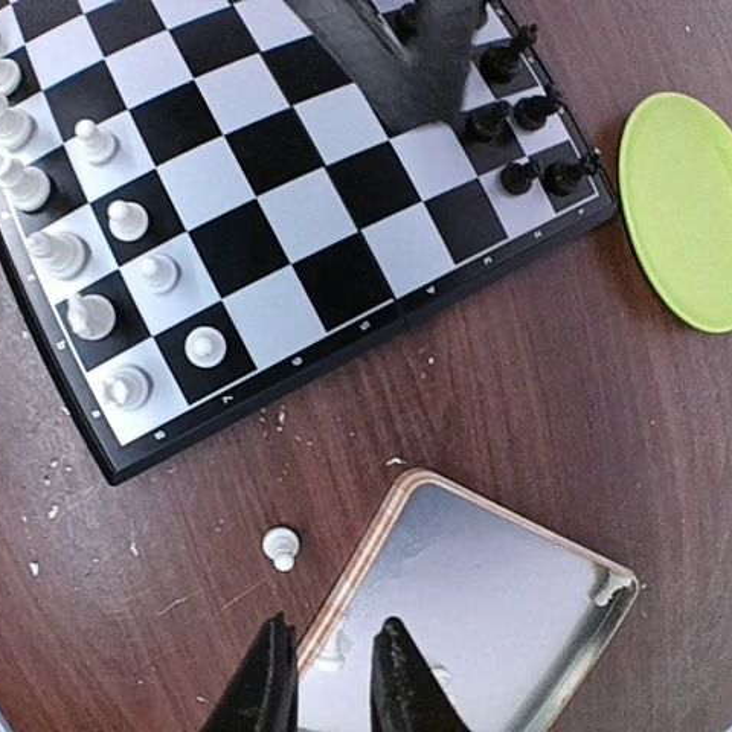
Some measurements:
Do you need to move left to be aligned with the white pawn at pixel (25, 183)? Yep.
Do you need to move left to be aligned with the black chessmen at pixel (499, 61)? Nope.
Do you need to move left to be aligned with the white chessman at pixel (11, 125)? Yep.
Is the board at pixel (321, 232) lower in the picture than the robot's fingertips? Nope.
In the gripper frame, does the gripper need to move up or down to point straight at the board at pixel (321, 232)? Up.
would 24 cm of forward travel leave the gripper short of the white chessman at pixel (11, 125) Nope.
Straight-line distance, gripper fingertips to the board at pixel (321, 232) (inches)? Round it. Around 6 in.
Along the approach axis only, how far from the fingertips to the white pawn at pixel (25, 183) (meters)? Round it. Around 0.13 m.
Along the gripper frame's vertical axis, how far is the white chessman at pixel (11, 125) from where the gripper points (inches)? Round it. Up by 4 in.
